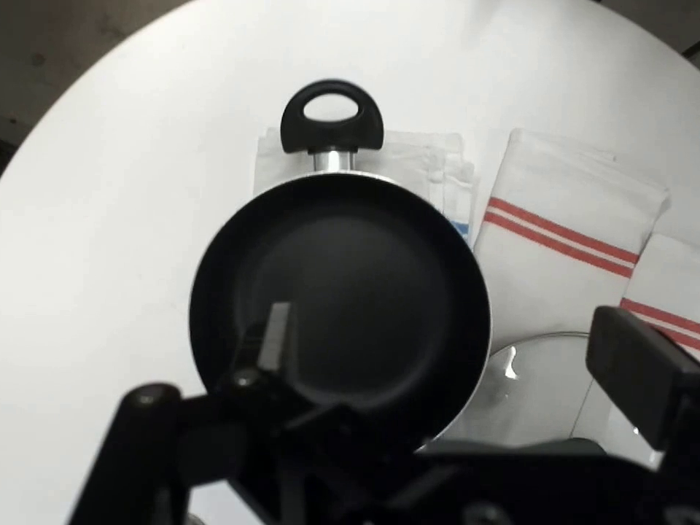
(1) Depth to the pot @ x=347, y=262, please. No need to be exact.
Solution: 51 cm
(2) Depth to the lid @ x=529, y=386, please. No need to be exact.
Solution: 53 cm
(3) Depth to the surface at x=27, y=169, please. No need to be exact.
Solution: 56 cm
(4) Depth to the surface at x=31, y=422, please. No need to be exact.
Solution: 56 cm
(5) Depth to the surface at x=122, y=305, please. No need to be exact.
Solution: 55 cm
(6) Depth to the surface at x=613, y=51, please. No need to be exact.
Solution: 53 cm
